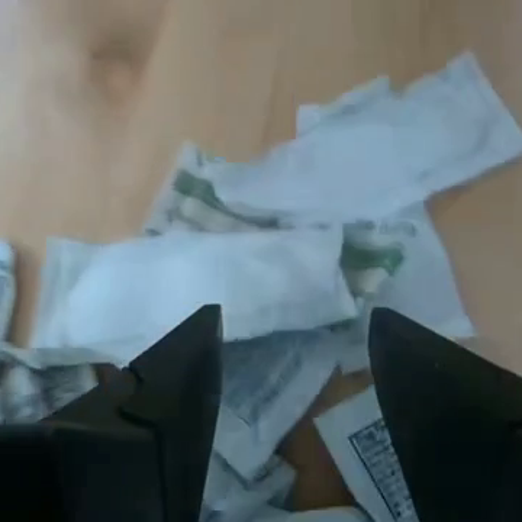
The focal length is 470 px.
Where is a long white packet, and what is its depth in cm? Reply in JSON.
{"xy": [267, 274], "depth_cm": 12.8}
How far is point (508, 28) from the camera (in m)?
0.15
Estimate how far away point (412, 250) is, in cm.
13.0
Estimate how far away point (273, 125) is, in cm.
15.4
